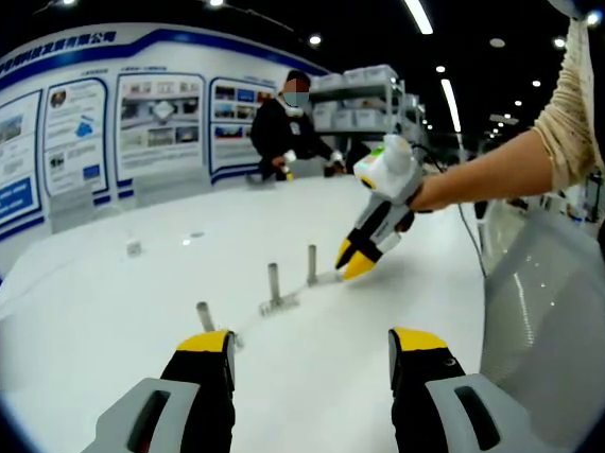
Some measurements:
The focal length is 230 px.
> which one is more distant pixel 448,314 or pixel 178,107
pixel 178,107
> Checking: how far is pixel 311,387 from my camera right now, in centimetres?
16.3 cm
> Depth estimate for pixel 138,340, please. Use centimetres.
19.0 cm
